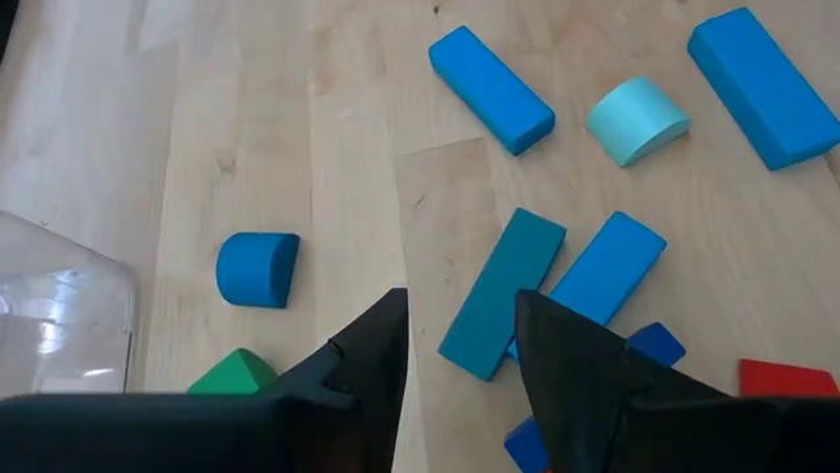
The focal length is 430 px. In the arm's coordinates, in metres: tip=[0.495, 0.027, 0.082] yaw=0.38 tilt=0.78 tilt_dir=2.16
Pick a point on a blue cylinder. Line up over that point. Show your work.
Blue cylinder: at (257, 255)
Going straight down, the gripper lands at: (483, 354)
Error right in the picture ≈ -0.102 m
Error up in the picture ≈ 0.047 m
Picture right, in the arm's axes = (cos(yaw), sin(yaw)) = (cos(0.38), sin(0.38)) = (0.929, 0.371)
Picture up, in the arm's axes = (-sin(yaw), cos(yaw)) = (-0.371, 0.929)
Move = error right · picture right + error up · picture up = -0.102 · (0.929, 0.371) + 0.047 · (-0.371, 0.929) = (-0.112, 0.006) m
Target = tip + move = (0.495, 0.027) + (-0.112, 0.006) = (0.383, 0.033) m
Length of the move = √((-0.112)² + 0.006²) = 0.112 m
Already lined up (within 0.02 m)? 0.112 ≥ 0.02, so no
